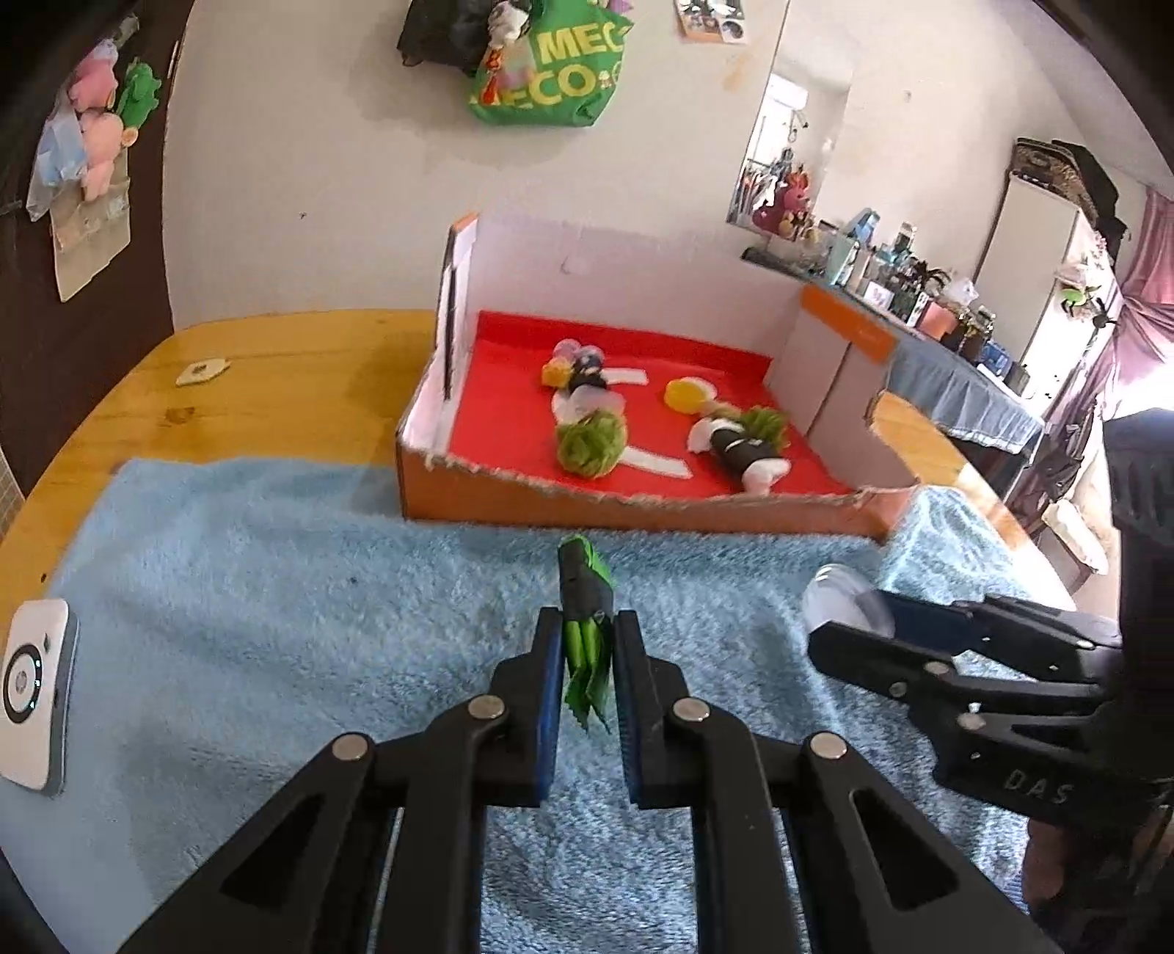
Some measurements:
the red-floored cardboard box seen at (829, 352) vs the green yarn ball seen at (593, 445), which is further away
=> the red-floored cardboard box
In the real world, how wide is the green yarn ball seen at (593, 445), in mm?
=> 34 mm
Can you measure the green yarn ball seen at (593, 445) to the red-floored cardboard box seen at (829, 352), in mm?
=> 218 mm
